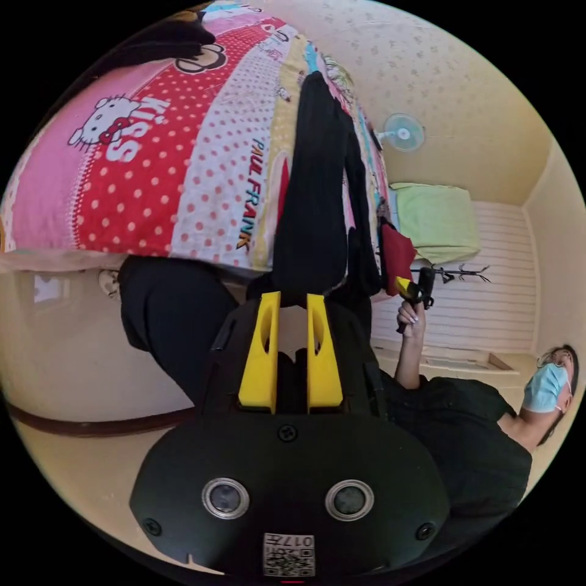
Depth reading at pixel (353, 233) in inches? Return JSON.
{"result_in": 21.7}
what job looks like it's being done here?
handling clothes on a bed, maybe folding them
From this vantage point, how far off is pixel (436, 237) in inches? Return JSON.
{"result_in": 71.9}
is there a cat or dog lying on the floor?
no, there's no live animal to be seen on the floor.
camera distance: pixel (254, 221) less than the green cloth near (436, 220)? Return JSON.
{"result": true}
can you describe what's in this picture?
a fisheye view from a black gripper with yellow jaws, showing a colorful patterned bedspread with dark clothing on it, a person in a face mask holding a similar-looking device, and a fan in the background.
